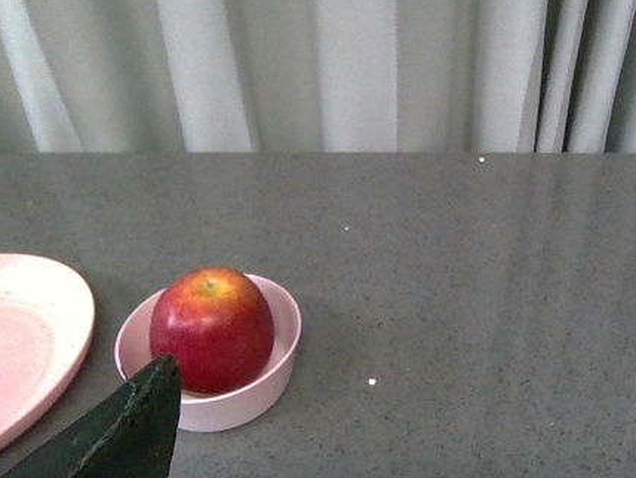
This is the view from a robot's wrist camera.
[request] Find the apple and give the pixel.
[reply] 211,327
